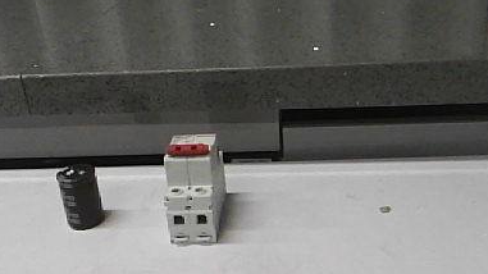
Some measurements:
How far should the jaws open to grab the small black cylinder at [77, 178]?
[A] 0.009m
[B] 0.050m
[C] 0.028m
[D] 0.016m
C
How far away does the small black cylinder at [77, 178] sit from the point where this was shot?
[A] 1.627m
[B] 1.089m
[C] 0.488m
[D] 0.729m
C
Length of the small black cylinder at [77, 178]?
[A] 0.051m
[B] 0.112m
A
